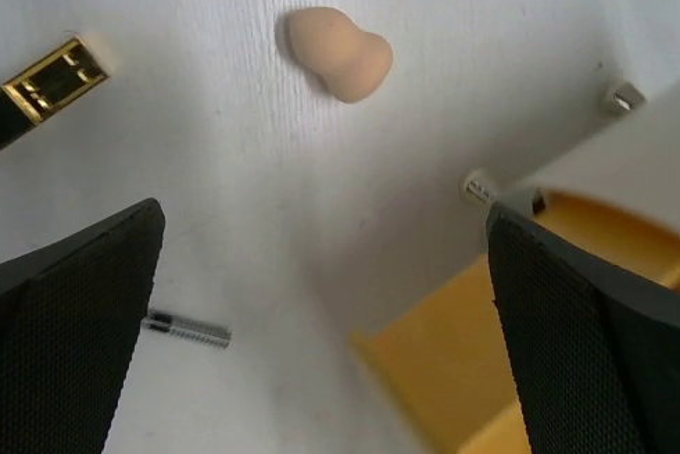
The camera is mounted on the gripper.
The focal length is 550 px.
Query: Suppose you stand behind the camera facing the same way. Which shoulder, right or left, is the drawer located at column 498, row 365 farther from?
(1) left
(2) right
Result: (1) left
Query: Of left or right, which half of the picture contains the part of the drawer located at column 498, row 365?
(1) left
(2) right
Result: (2) right
